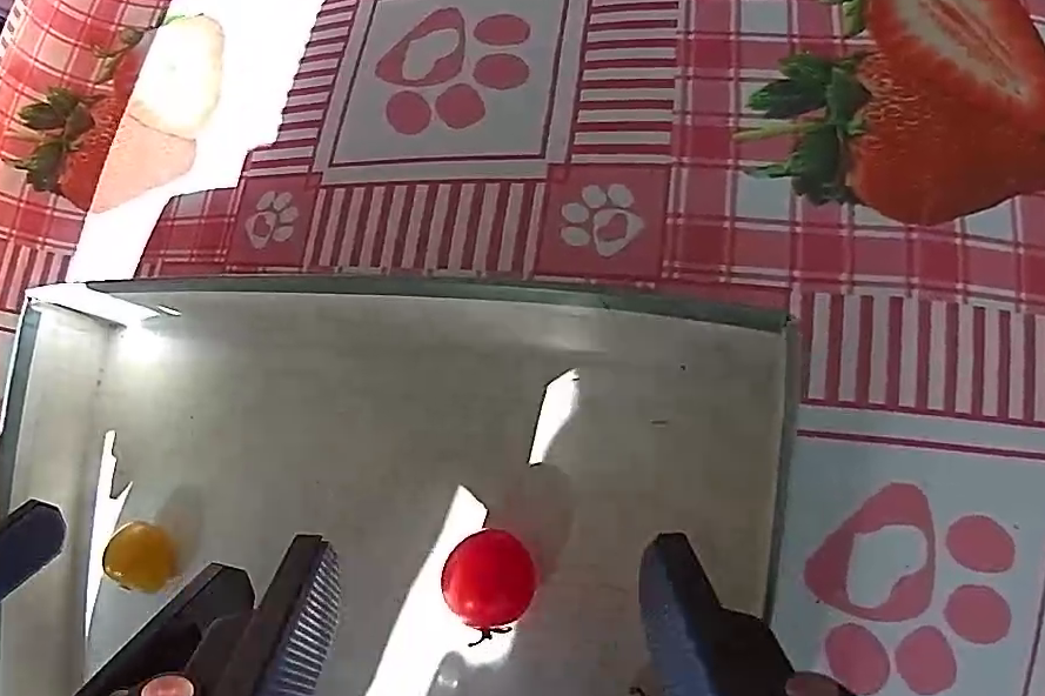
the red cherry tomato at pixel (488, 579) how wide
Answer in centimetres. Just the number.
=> 2.0
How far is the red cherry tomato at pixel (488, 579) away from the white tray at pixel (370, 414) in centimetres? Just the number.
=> 5.3
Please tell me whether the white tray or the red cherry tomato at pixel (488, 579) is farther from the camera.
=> white tray
